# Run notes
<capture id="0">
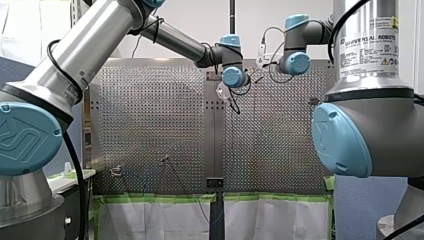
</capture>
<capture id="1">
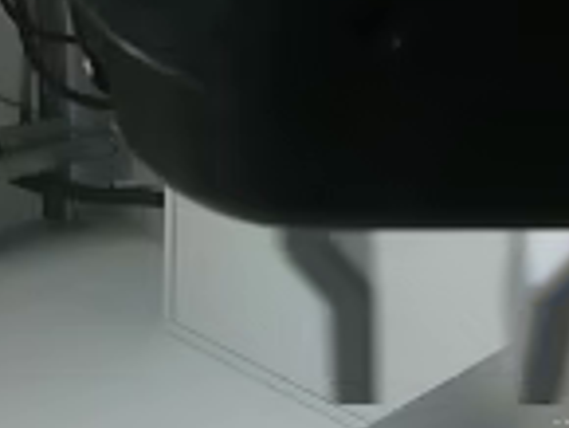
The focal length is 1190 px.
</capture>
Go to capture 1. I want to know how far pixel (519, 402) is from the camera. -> 0.47 m
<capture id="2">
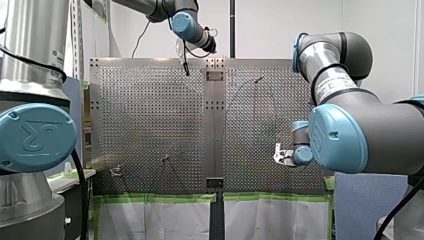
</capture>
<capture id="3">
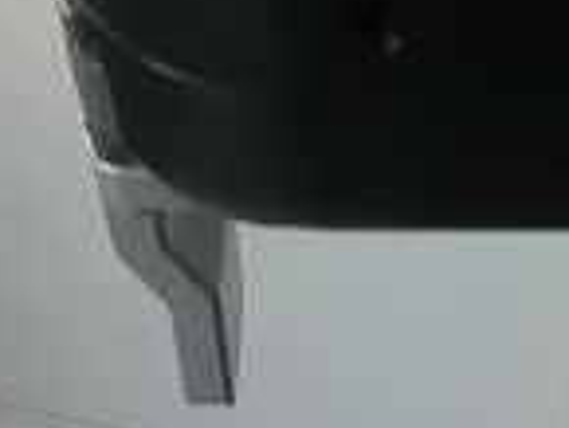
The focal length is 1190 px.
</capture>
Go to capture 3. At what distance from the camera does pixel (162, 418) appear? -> 1.75 m
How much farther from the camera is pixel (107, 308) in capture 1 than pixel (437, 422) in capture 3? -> 0.38 m
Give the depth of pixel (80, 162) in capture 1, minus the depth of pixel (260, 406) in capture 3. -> 0.51 m
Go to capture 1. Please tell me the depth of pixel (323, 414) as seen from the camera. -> 1.69 m
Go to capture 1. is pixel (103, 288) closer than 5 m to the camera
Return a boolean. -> true
